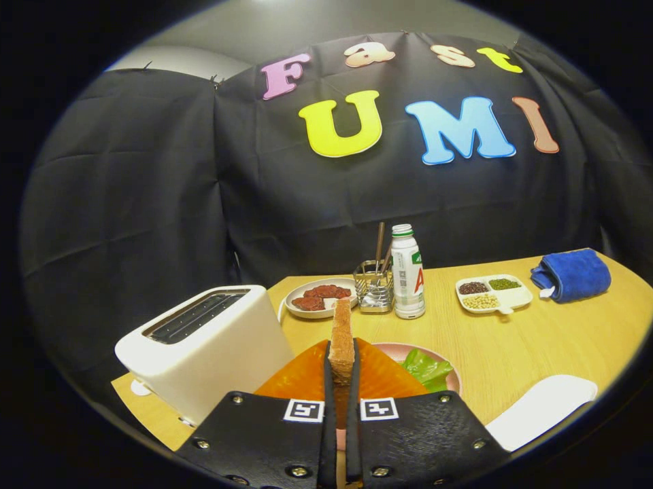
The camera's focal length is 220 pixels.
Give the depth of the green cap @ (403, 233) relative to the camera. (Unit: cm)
approx. 39 cm
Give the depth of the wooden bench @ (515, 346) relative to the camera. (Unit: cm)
approx. 21 cm
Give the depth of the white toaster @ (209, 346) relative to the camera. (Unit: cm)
approx. 17 cm
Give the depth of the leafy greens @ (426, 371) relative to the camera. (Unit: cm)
approx. 22 cm
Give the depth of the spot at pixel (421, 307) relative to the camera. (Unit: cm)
approx. 40 cm
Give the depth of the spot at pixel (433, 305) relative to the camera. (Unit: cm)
approx. 43 cm
